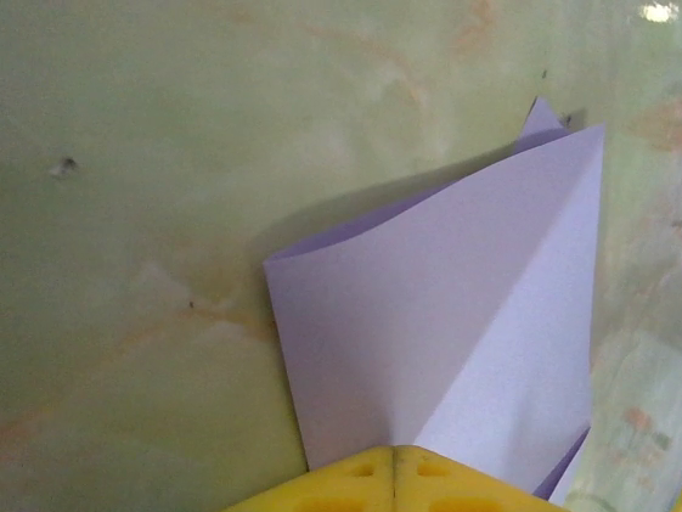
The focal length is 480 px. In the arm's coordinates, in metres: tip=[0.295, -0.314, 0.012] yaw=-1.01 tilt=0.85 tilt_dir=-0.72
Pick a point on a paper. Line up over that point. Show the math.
Paper: pixel (433, 316)
Where the gripper would land: (394, 440)
Error right in the picture ≈ 0.008 m
Error up in the picture ≈ 0.024 m
Picture right, in the arm's axes = (cos(yaw), sin(yaw)) = (cos(-1.01), sin(-1.01)) = (0.532, -0.847)
Picture up, in the arm's axes = (-sin(yaw), cos(yaw)) = (0.847, 0.532)
Move = error right × picture right + error up × picture up = 0.008 × (0.532, -0.847) + 0.024 × (0.847, 0.532) = (0.025, 0.006) m
Target = tip + move = (0.295, -0.314) + (0.025, 0.006) = (0.320, -0.308) m
Distance to move = √(0.025² + 0.006²) = 0.026 m
Lined up already (within 0.02 m)? 0.026 ≥ 0.02, so no
